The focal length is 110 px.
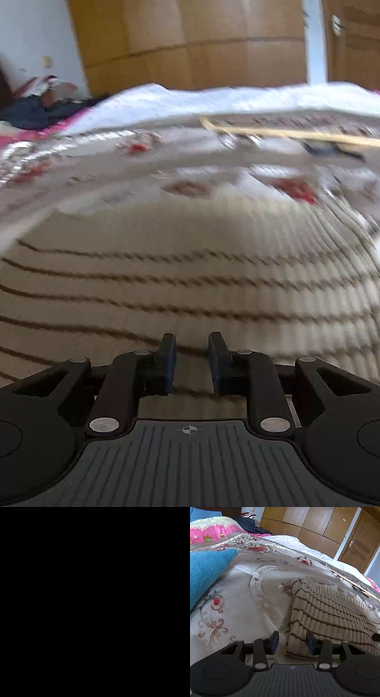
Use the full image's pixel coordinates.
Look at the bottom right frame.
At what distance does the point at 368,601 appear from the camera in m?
0.441

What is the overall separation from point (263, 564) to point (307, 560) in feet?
1.081

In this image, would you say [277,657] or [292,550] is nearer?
[277,657]

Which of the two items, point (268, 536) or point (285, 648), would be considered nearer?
point (285, 648)

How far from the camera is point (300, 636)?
163 mm

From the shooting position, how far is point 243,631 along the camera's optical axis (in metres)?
0.152

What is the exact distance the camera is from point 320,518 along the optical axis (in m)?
1.515

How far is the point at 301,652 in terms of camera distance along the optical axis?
0.480 feet

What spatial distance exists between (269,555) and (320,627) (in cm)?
42.5

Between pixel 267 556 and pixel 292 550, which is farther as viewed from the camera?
pixel 292 550

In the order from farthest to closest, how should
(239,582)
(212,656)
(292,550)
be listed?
(292,550) → (239,582) → (212,656)

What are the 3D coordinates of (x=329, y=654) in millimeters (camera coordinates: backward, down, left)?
(-68, 38, -32)

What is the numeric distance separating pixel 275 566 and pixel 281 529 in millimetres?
1949

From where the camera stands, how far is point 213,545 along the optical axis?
1.344ft

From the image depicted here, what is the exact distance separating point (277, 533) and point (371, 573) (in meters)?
2.516

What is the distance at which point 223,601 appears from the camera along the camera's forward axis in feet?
0.590

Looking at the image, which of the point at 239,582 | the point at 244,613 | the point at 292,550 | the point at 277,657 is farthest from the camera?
the point at 292,550

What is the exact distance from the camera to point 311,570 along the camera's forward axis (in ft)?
1.653

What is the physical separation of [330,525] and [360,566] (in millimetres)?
1456

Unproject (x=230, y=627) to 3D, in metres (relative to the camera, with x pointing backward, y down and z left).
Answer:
(-0.149, 0.038, 0.083)

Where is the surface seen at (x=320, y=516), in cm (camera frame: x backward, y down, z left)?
(-149.5, -161.2, -62.3)

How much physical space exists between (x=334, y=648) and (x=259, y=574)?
0.846 ft

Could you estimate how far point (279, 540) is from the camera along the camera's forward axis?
2.714 ft
